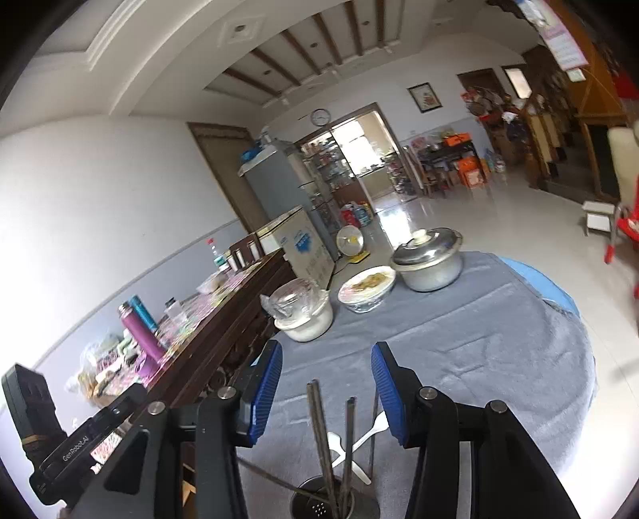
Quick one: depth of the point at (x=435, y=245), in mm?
571 millimeters or so.

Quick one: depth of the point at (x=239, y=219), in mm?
2668 millimeters or so.

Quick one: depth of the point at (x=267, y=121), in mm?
3903 millimeters or so.

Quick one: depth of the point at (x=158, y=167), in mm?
1710 millimeters or so.

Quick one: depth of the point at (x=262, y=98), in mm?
3019 millimeters or so.

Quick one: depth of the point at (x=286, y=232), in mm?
2156 millimeters or so.

